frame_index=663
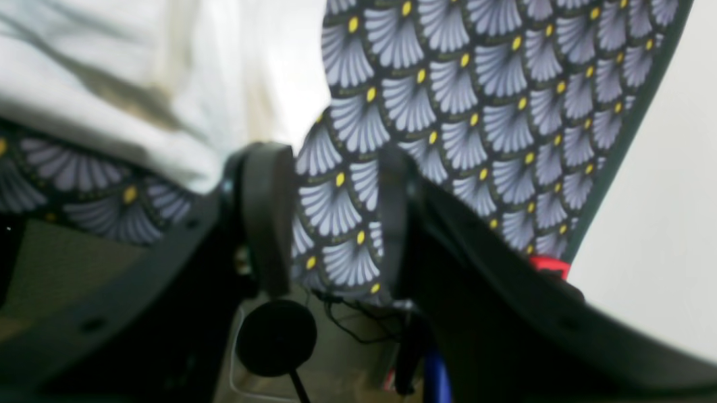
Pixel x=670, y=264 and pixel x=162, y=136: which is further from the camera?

pixel x=670, y=264

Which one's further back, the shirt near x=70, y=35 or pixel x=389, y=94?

pixel x=389, y=94

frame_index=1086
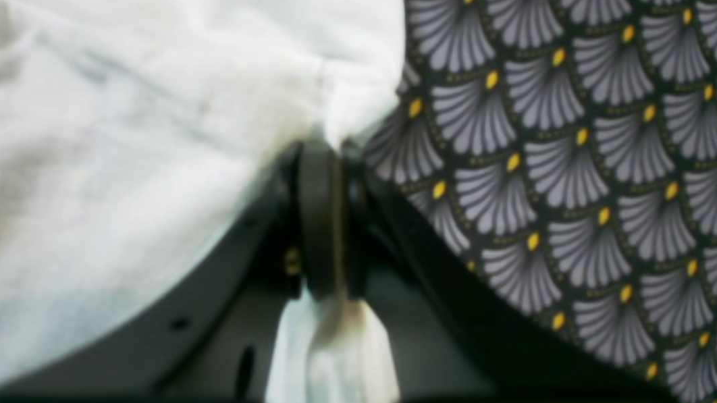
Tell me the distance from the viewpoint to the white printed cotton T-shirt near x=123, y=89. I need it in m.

0.095 m

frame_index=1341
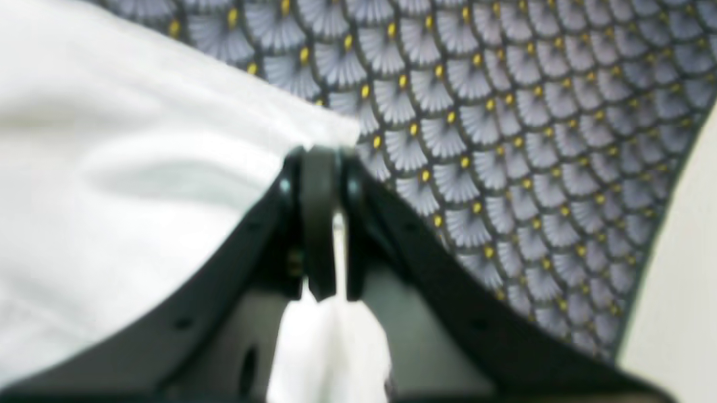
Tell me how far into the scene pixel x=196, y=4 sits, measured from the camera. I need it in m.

0.164 m

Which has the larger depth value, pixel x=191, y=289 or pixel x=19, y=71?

pixel x=19, y=71

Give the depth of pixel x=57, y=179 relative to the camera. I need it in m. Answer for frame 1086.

0.095 m

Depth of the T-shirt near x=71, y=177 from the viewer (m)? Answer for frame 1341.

0.145 m

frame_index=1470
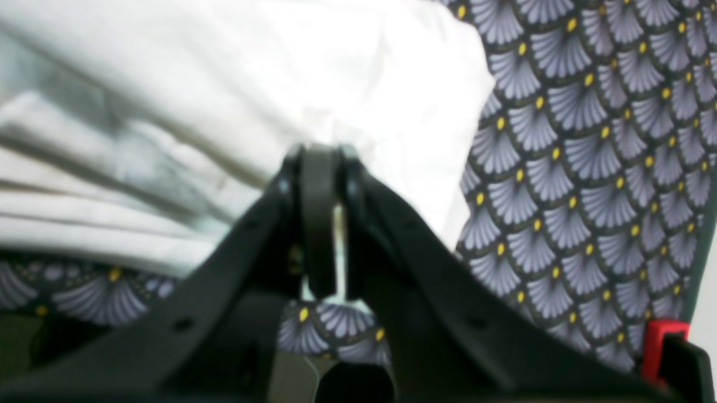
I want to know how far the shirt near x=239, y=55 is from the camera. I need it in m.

0.115 m

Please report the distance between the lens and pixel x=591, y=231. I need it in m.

0.215 m

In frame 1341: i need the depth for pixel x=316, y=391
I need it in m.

0.196 m

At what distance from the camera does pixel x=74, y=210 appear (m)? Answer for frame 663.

0.123 m

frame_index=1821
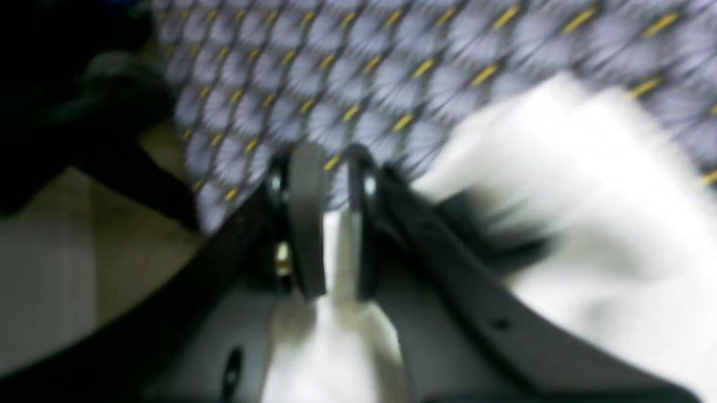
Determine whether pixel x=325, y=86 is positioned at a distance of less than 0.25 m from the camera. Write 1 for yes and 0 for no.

1

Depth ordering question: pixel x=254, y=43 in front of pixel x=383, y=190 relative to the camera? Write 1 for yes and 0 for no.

0

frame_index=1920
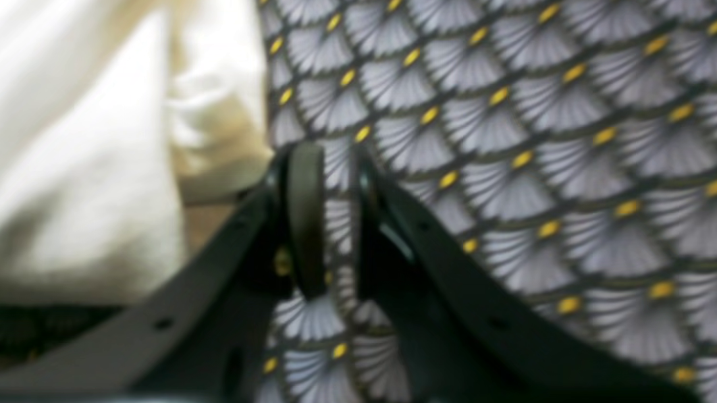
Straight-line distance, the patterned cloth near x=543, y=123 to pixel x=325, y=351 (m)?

0.118 m

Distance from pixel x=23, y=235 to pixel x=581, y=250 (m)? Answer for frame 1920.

0.208 m

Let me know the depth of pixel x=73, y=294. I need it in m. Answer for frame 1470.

0.127 m

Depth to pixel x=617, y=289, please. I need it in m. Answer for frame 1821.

0.127 m

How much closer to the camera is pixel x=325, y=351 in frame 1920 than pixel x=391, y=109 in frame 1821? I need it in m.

0.033 m

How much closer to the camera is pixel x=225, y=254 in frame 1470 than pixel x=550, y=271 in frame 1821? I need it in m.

0.062 m

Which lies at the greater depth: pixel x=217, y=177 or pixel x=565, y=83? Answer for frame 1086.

pixel x=565, y=83

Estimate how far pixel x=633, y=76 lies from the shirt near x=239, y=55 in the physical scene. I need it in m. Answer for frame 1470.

0.215 m

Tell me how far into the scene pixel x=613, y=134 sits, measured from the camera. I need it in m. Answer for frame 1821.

0.135 m

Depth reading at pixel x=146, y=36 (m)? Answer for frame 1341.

0.156 m

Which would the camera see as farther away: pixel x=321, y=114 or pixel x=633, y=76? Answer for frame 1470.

pixel x=633, y=76

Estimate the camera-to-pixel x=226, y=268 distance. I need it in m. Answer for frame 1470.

0.070 m

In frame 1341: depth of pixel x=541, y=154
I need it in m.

0.258 m

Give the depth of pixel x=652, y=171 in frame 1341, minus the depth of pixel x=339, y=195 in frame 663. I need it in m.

0.137 m

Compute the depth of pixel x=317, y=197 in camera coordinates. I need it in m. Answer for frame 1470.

0.091 m

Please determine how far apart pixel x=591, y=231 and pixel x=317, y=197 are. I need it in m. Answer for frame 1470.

0.188 m

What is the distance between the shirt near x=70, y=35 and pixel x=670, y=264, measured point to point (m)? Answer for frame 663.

0.394 m

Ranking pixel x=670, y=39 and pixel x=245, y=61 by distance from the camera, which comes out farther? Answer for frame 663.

pixel x=670, y=39

